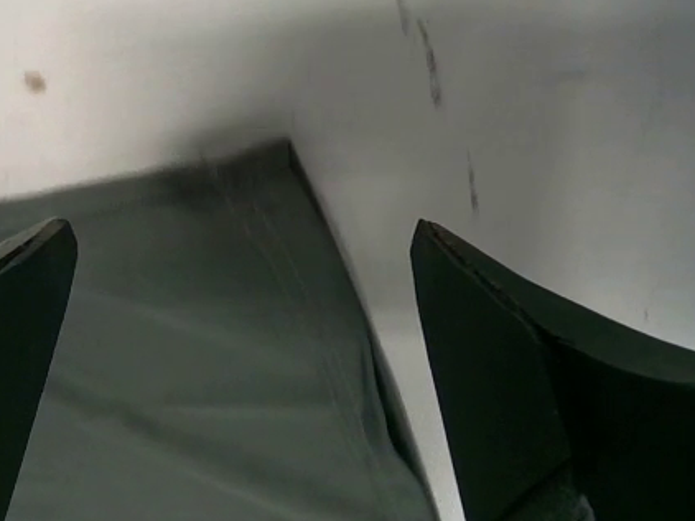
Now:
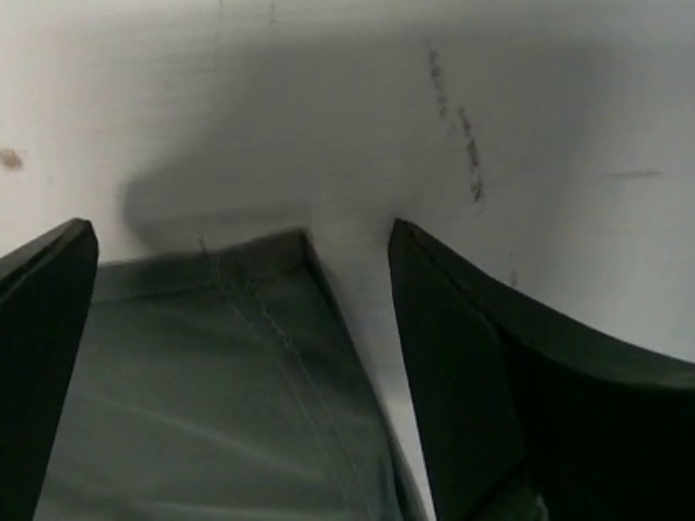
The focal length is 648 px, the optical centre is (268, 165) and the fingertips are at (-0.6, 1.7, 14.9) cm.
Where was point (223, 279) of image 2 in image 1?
[221, 182]
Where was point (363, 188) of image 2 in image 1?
[339, 98]
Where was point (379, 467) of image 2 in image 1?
[361, 360]
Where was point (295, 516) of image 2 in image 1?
[289, 414]
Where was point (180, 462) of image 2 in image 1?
[183, 363]
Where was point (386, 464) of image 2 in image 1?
[366, 356]
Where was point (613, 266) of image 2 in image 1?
[557, 155]
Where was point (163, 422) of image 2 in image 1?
[168, 323]
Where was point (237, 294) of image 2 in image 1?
[234, 196]
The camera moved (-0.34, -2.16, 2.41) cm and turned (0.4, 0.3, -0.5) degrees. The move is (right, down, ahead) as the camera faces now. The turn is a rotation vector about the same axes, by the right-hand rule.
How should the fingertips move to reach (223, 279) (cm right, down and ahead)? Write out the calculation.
In image 1: (221, 182)
Lens distortion: small
Without the rotation = (221, 182) rotated by (-0.4, -0.3, 0.5) degrees = (217, 186)
Disparity in y = 186 - 279 = -93 px
Pixels from centre = 186 - 165 = 21 px
Depth = (focal length × move down - pixels from centre × move ahead) / disparity = (648 × (-2.16) - 21 × 2.41) / (-93) = (-1399.68 - 50.61) / (-93) = -1450.29 / (-93) = 15.6 cm
Right of the camera = (x - centre x) × depth / focal length = (223 - 268) × 15.6 / 648 = -1.1 cm
Down from the camera = (y - centre y) × depth / focal length = (279 - 165) × 15.6 / 648 = 2.7 cm
From the fingertips = (right, down, depth) - fingertips = (-1.1, 2.7, 15.6) - (-0.6, 1.7, 14.9) = (-0.5, 1.0, 0.7) cm
Between the fingers? maybe
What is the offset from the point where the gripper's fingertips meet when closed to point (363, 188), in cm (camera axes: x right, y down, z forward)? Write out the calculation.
In image 1: (339, 98)
Lens distortion: small
Without the rotation = (339, 98) rotated by (-0.4, -0.3, 0.5) degrees = (336, 103)
Disparity in y = 103 - 188 = -85 px
Pixels from centre = 103 - 165 = -62 px
Depth = (focal length × move down - pixels from centre × move ahead) / disparity = (648 × (-2.16) - (-62) × 2.41) / (-85) = (-1399.68 - (-149.42)) / (-85) = -1250.26 / (-85) = 14.7 cm
Right of the camera = (x - centre x) × depth / focal length = (363 - 268) × 14.7 / 648 = 2.2 cm
Down from the camera = (y - centre y) × depth / focal length = (188 - 165) × 14.7 / 648 = 0.5 cm
From the fingertips = (right, down, depth) - fingertips = (2.2, 0.5, 14.7) - (-0.6, 1.7, 14.9) = (2.8, -1.2, -0.2) cm
Between the fingers? maybe
